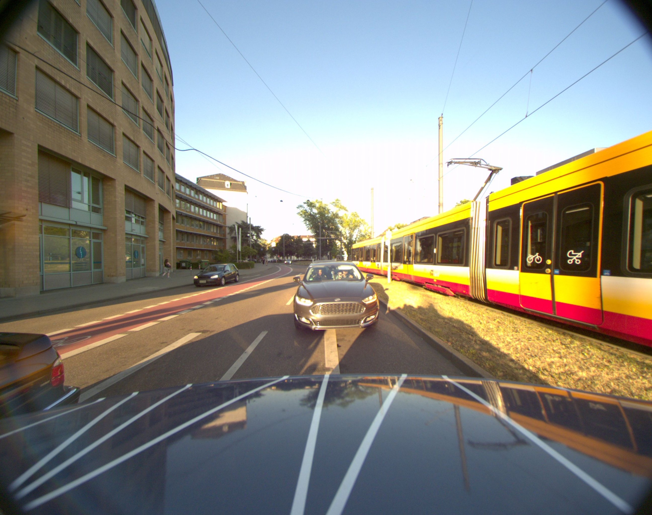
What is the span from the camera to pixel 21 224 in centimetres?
961

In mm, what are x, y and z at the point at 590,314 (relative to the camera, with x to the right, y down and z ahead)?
(4339, 903, 3777)

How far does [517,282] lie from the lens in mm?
5180

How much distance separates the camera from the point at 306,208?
69.2 m

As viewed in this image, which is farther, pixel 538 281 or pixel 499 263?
pixel 499 263

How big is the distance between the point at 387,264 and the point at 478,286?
9.29 metres

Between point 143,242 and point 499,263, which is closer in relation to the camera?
point 499,263

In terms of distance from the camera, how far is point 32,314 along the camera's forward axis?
752 centimetres

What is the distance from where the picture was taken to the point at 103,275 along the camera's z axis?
14.7m

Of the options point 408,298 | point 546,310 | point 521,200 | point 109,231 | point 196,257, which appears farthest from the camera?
point 196,257

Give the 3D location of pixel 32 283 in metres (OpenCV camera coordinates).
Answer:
(-12.92, 1.03, 10.03)

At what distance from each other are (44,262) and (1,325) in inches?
260

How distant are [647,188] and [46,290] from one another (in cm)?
2011

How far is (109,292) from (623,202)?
1804 centimetres

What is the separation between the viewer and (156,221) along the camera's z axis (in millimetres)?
20670

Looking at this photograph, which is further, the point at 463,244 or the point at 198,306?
the point at 198,306

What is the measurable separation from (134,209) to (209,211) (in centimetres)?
3661

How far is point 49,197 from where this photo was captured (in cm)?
1137

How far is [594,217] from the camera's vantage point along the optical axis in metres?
3.81

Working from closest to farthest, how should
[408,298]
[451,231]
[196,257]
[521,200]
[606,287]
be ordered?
[606,287] → [521,200] → [451,231] → [408,298] → [196,257]

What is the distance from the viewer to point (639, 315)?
10.4 ft

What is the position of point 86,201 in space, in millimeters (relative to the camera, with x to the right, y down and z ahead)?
(-15571, -3818, 14831)

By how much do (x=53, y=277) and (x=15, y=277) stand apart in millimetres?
2365
